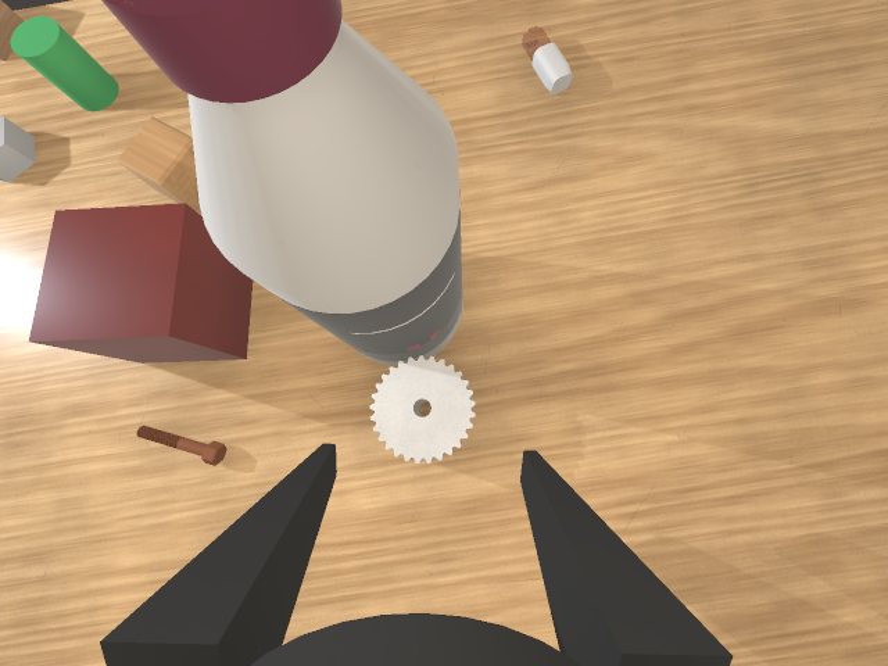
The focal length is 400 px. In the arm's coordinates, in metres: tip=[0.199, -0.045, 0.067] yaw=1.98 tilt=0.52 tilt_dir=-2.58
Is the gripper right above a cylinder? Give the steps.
Cylinder: at (64, 63)
Spot straight below the gripper: (435, 455)
Offset right in the image ≈ -0.211 m
Offset up in the image ≈ 0.196 m
Image right, in the arm's axes = (cos(yaw), sin(yaw)) = (cos(1.98), sin(1.98)) = (-0.398, 0.917)
Image up, in the arm's axes = (-sin(yaw), cos(yaw)) = (-0.917, -0.398)
Move = offset right × image right + offset up × image up = -0.211 × (-0.398, 0.917) + 0.196 × (-0.917, -0.398) = (-0.096, -0.271) m
Goal = tip + move = (0.199, -0.045) + (-0.096, -0.271) = (0.103, -0.316) m
Length of the move = √((-0.096)² + (-0.271)²) = 0.288 m
Lined up (within 0.02 m)? 0.288 ≥ 0.02, so no
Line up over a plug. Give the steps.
Plug: at (547, 60)
Spot straight below the gripper: (435, 455)
Offset right in the image ≈ 0.053 m
Offset up in the image ≈ 0.212 m
Image right, in the arm's axes = (cos(yaw), sin(yaw)) = (cos(1.98), sin(1.98)) = (-0.398, 0.917)
Image up, in the arm's axes = (-sin(yaw), cos(yaw)) = (-0.917, -0.398)
Move = offset right × image right + offset up × image up = 0.053 × (-0.398, 0.917) + 0.212 × (-0.917, -0.398) = (-0.215, -0.036) m
Goal = tip + move = (0.199, -0.045) + (-0.215, -0.036) = (-0.016, -0.081) m
Length of the move = √((-0.215)² + (-0.036)²) = 0.218 m
Already lined up (within 0.02 m)? 0.218 ≥ 0.02, so no
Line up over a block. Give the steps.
Block: at (140, 287)
Spot straight below the gripper: (435, 455)
Offset right in the image ≈ -0.117 m
Offset up in the image ≈ 0.060 m
Image right, in the arm's axes = (cos(yaw), sin(yaw)) = (cos(1.98), sin(1.98)) = (-0.398, 0.917)
Image up, in the arm's axes = (-sin(yaw), cos(yaw)) = (-0.917, -0.398)
Move = offset right × image right + offset up × image up = -0.117 × (-0.398, 0.917) + 0.060 × (-0.917, -0.398) = (-0.008, -0.131) m
Goal = tip + move = (0.199, -0.045) + (-0.008, -0.131) = (0.191, -0.176) m
Length of the move = √((-0.008)² + (-0.131)²) = 0.131 m
Already lined up (within 0.02 m)? 0.131 ≥ 0.02, so no
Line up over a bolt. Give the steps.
Bolt: at (185, 444)
Spot straight below the gripper: (435, 455)
Offset right in the image ≈ -0.121 m
Offset up in the image ≈ -0.002 m
Image right, in the arm's axes = (cos(yaw), sin(yaw)) = (cos(1.98), sin(1.98)) = (-0.398, 0.917)
Image up, in the arm's axes = (-sin(yaw), cos(yaw)) = (-0.917, -0.398)
Move = offset right × image right + offset up × image up = -0.121 × (-0.398, 0.917) + (-0.002) × (-0.917, -0.398) = (0.050, -0.110) m
Goal = tip + move = (0.199, -0.045) + (0.050, -0.110) = (0.249, -0.155) m
Length of the move = √(0.050² + (-0.110)²) = 0.121 m
Already lined up (within 0.02 m)? 0.121 ≥ 0.02, so no
